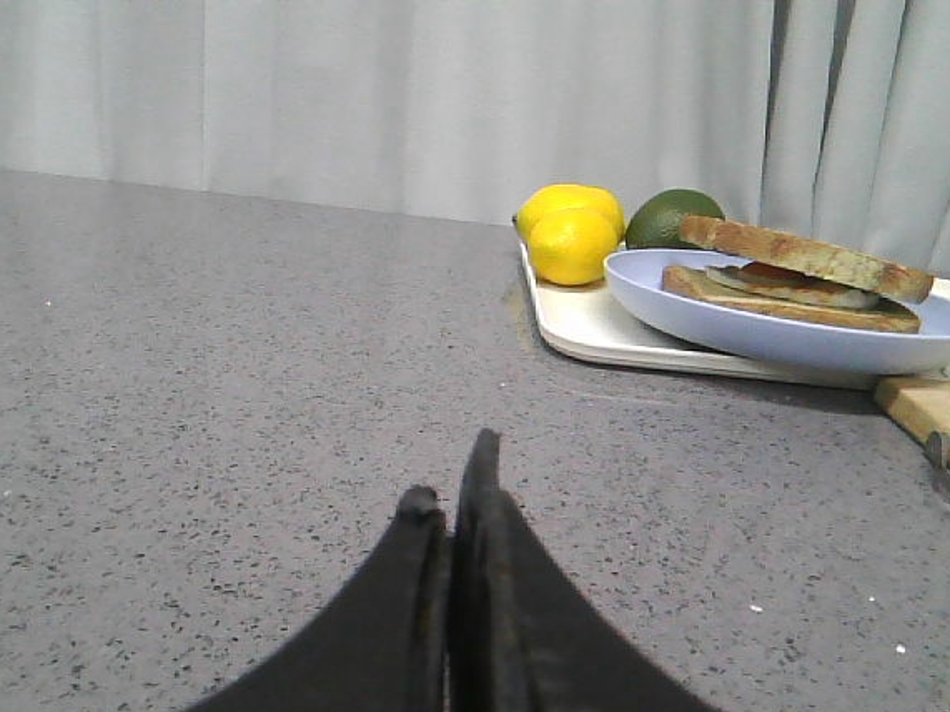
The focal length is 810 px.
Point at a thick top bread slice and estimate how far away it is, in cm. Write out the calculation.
Pixel: (776, 248)
Endpoints: (683, 223), (928, 289)
Size in pixels = sqrt((928 - 683)^2 + (289 - 223)^2) = 254 px
Real size ≈ 15.2 cm
Depth = focal length * real size / size in pixels = 810 * 15.2 / 254 = 48.5 cm
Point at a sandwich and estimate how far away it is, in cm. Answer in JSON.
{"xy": [799, 278], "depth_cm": 49.3}
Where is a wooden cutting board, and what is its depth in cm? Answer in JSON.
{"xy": [920, 406], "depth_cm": 40.5}
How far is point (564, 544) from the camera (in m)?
0.288
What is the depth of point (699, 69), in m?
0.735
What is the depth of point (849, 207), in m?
0.788
